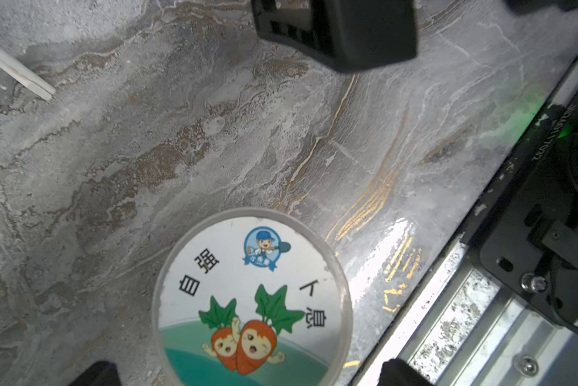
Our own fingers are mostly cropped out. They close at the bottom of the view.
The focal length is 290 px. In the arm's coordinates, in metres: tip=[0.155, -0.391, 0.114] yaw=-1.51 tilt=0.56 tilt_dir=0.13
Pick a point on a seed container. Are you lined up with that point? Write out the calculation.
Seed container: pixel (251, 317)
Going straight down, the gripper lands at: (251, 354)
Offset right in the picture ≈ 0.000 m
Offset up in the picture ≈ 0.013 m
Picture right, in the arm's axes = (cos(yaw), sin(yaw)) = (cos(-1.51), sin(-1.51)) = (0.061, -0.998)
Picture up, in the arm's axes = (-sin(yaw), cos(yaw)) = (0.998, 0.061)
Move = offset right × picture right + offset up × picture up = 0.000 × (0.061, -0.998) + 0.013 × (0.998, 0.061) = (0.013, 0.001) m
Goal = tip + move = (0.155, -0.391) + (0.013, 0.001) = (0.168, -0.390) m
Distance to move = √(0.013² + 0.001²) = 0.013 m
Lined up (within 0.02 m)? 0.013 < 0.02, so yes
